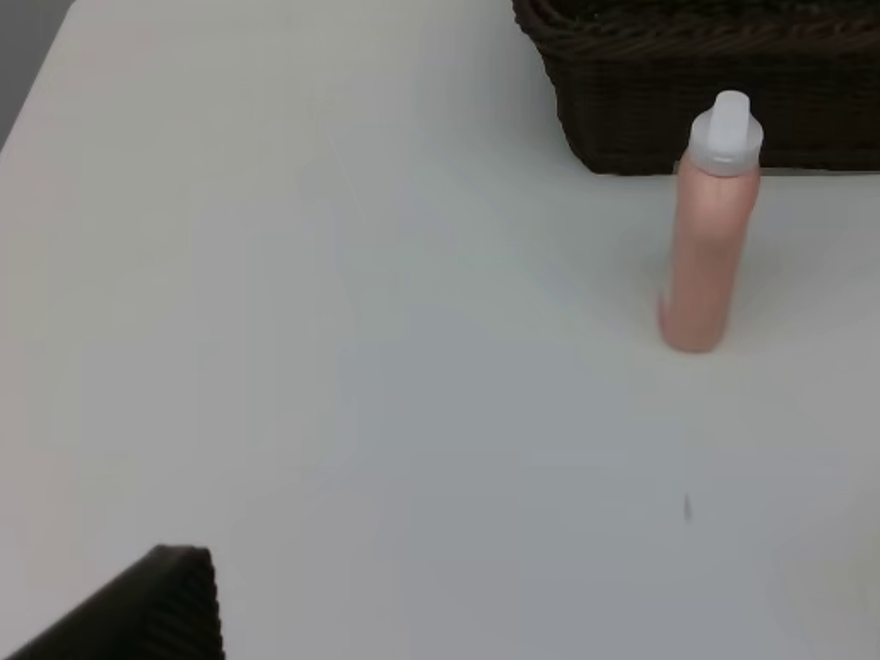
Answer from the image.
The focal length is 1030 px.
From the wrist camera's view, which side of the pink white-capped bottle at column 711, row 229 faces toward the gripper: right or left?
left

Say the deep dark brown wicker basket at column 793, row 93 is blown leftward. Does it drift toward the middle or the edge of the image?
the middle

